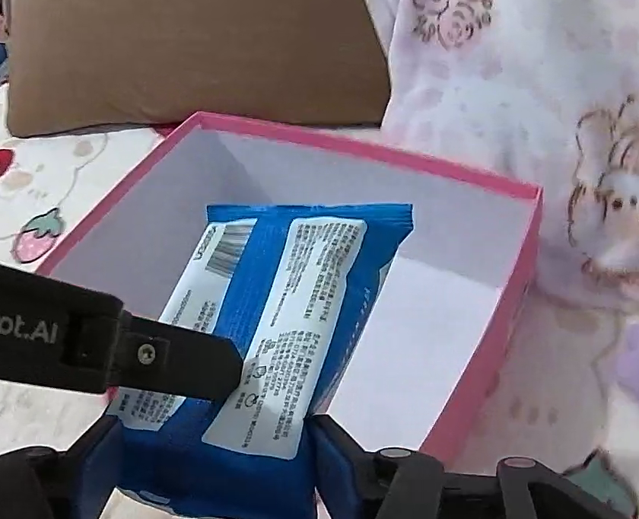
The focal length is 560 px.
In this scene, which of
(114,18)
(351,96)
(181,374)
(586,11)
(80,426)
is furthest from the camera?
(114,18)

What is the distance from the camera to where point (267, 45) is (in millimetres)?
525

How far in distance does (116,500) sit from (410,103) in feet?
1.188

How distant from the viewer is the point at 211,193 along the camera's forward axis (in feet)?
1.621

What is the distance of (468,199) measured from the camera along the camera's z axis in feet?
1.208

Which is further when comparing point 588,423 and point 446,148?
point 446,148

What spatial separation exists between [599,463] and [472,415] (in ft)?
0.316

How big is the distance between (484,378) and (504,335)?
0.099 ft

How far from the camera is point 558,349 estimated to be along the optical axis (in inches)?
14.73

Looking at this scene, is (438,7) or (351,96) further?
(351,96)

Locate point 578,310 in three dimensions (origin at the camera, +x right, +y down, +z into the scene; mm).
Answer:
(194, 34, 390)

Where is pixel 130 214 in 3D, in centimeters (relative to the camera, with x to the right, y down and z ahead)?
(-14.5, -3.6, 42.1)

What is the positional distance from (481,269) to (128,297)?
27.7 cm

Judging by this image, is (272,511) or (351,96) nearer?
(272,511)

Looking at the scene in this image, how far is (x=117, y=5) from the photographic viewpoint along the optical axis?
1.902ft

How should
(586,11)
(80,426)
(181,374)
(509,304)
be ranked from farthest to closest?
1. (80,426)
2. (586,11)
3. (509,304)
4. (181,374)

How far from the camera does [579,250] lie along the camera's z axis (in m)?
0.380

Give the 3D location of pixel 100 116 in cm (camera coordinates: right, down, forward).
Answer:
(-26.7, -18.4, 65.7)

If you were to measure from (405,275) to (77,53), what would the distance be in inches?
19.31

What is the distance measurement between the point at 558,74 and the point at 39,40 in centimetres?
62.6

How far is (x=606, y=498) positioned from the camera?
0.296 m

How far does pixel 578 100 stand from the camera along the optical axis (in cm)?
34.4

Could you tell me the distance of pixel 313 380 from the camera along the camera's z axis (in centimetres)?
12.3
